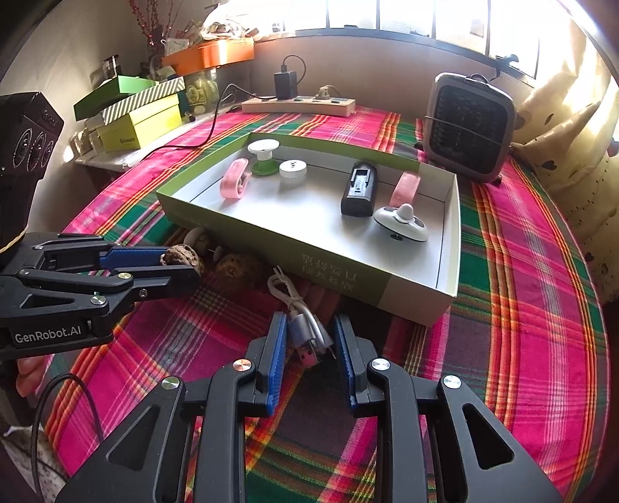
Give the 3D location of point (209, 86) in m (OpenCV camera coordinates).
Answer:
(-0.267, -0.472, 0.483)

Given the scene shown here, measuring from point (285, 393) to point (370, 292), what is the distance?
0.238 feet

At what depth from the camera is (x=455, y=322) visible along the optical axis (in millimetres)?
131

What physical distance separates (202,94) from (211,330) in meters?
0.674

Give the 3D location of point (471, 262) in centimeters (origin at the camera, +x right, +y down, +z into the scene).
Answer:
(13.4, 0.2, 16.2)

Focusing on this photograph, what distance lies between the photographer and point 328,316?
0.461 feet

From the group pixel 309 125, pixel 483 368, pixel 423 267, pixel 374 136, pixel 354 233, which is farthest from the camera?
pixel 309 125

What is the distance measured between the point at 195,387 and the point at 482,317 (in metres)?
0.173

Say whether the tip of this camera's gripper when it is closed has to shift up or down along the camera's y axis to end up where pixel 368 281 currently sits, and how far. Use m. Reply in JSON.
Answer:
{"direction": "up", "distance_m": 0.025}

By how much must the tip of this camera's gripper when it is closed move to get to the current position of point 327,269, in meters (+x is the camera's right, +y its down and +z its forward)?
(0.010, -0.031, 0.006)

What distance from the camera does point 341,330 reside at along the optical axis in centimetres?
10.2

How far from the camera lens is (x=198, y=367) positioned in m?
0.119

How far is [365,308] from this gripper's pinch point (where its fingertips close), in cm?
3.8

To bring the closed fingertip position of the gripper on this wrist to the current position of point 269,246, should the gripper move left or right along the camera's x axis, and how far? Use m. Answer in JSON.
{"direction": "left", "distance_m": 0.025}

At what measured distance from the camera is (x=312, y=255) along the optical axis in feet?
0.434

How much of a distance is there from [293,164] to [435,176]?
140mm

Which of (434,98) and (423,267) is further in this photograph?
(434,98)

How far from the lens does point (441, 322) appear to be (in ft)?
0.434

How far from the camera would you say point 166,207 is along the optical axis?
0.184m

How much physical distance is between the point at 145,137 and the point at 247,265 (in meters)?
0.515

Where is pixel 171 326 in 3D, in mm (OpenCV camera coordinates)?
(-91, 44, 137)

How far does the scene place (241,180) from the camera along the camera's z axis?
0.219 m

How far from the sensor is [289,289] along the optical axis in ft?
0.444

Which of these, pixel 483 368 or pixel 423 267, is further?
pixel 423 267

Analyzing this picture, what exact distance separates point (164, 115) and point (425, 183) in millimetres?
582

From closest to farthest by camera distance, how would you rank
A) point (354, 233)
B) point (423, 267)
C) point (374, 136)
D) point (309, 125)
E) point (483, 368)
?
1. point (483, 368)
2. point (423, 267)
3. point (354, 233)
4. point (374, 136)
5. point (309, 125)

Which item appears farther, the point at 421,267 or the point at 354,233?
the point at 354,233
